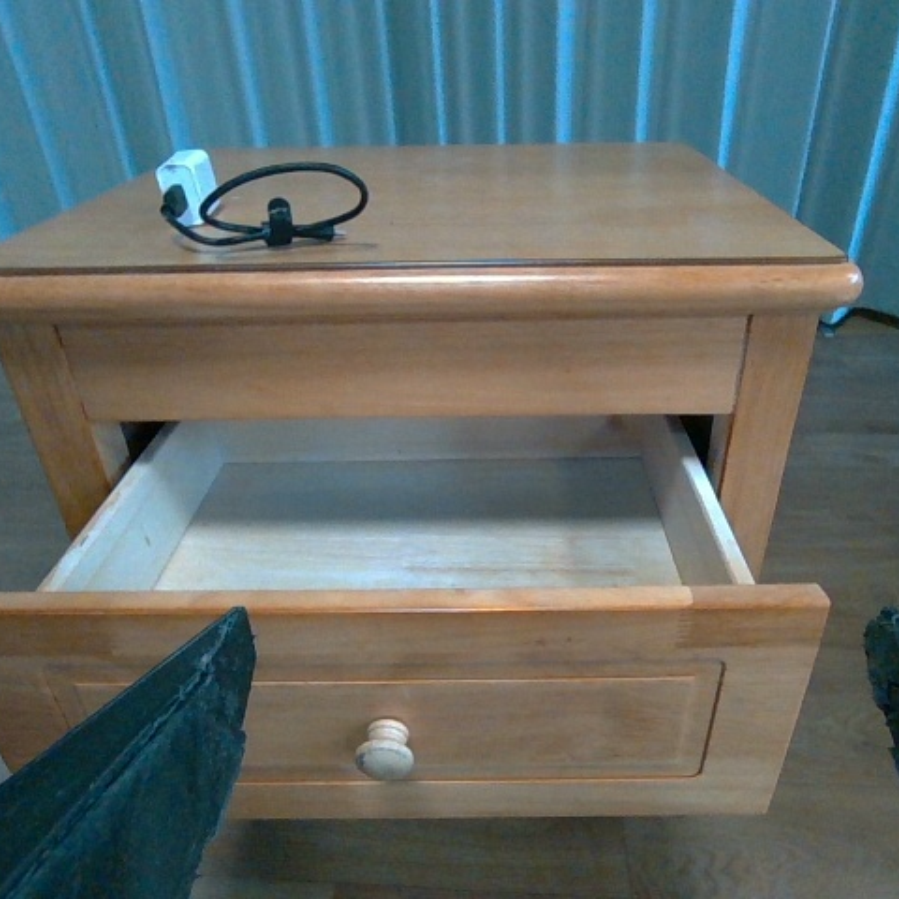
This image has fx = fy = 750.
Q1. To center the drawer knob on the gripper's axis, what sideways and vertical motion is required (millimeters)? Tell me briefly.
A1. About 53mm to the left and 204mm down.

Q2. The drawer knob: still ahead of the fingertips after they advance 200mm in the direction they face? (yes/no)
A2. no

